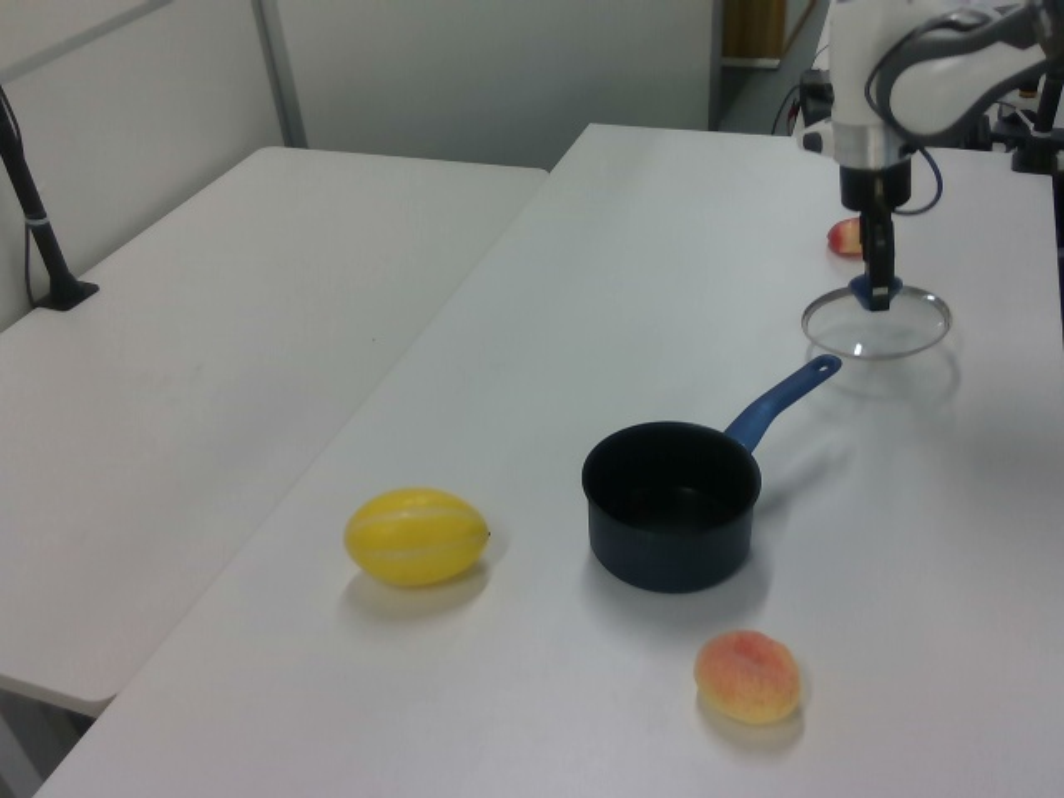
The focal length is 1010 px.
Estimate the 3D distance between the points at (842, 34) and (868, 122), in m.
0.09
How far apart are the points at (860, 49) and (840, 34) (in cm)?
2.7
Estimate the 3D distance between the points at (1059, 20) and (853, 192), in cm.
29.1
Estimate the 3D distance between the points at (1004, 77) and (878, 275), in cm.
28.5
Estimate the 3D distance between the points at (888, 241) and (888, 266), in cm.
3.1
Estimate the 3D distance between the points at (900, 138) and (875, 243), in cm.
11.2
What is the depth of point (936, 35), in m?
0.94
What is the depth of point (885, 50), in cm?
101.8
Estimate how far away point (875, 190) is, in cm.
110.4
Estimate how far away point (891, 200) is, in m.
1.11
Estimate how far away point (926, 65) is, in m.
0.92
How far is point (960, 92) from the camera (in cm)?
91.6
